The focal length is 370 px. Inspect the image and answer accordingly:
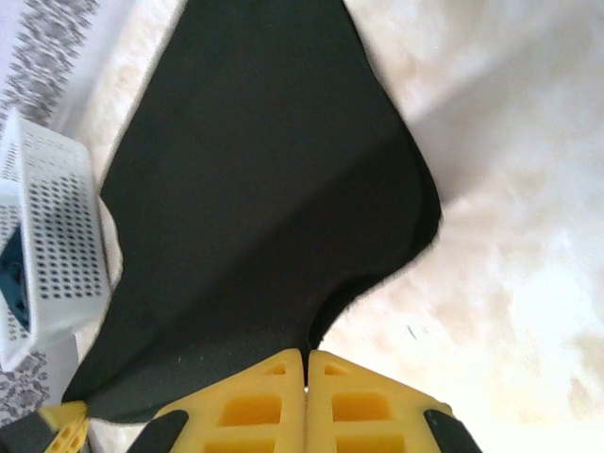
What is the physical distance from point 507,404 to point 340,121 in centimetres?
18.6

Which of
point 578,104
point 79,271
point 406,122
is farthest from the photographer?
point 79,271

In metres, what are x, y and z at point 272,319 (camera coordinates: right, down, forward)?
(-0.023, 0.069, 0.287)

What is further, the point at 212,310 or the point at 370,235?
the point at 212,310

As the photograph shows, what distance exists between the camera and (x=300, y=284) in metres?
0.267

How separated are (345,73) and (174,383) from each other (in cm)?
32.6

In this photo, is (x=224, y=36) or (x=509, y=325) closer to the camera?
(x=509, y=325)

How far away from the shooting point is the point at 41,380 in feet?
2.199

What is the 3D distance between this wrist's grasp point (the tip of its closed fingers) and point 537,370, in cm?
13.7

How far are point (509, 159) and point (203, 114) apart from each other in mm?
272

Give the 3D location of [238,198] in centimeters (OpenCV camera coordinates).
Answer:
(-5.5, -2.7, 31.8)

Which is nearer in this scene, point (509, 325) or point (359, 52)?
point (509, 325)

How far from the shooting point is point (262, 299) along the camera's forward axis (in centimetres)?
29.5

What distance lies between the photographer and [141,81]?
18.62 inches

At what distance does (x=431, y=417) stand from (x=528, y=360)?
0.144 metres

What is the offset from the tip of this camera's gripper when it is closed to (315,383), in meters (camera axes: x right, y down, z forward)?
(0.002, -0.005, -0.020)

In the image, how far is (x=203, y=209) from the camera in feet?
1.158

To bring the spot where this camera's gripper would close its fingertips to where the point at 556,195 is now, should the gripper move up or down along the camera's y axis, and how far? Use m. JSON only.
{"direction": "up", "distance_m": 0.051}

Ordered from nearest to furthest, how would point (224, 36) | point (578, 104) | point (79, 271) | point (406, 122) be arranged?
point (578, 104), point (406, 122), point (224, 36), point (79, 271)

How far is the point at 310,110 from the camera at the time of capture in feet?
0.863

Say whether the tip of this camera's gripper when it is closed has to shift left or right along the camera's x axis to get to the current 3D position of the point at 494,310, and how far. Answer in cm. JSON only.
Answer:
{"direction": "right", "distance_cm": 9.5}

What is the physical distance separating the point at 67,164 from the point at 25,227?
0.440 ft

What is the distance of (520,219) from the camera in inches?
6.93

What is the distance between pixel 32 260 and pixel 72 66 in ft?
1.008

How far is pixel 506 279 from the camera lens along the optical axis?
18.0 cm

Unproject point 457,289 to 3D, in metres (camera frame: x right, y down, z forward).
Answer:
(0.082, 0.031, 0.197)

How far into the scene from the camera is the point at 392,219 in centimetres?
21.9
